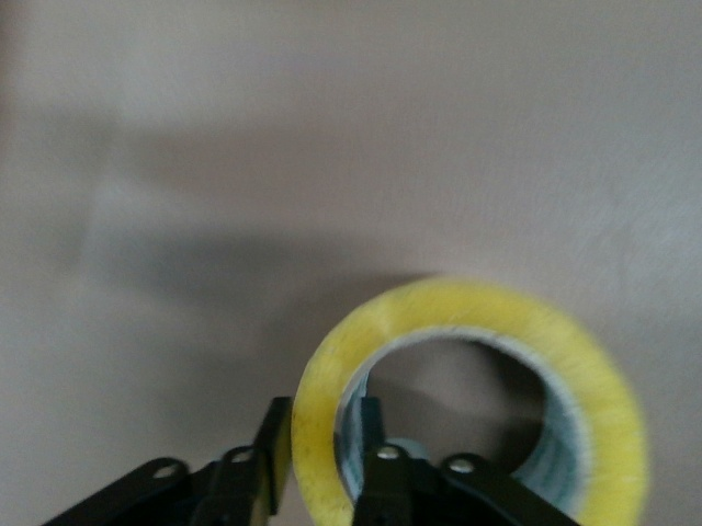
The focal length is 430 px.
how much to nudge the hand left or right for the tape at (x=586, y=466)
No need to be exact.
9 cm right
